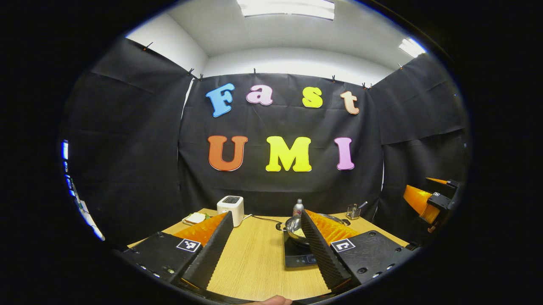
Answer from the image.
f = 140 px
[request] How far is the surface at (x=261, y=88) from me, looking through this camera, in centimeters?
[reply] 101
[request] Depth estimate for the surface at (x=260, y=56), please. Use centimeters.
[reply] 123
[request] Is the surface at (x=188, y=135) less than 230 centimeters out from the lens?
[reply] Yes
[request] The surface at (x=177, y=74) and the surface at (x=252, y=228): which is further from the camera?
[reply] surface at (x=177, y=74)
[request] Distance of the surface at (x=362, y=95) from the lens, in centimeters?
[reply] 97
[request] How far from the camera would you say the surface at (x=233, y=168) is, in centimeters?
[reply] 96
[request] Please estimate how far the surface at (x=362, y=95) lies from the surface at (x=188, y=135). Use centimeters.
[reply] 162
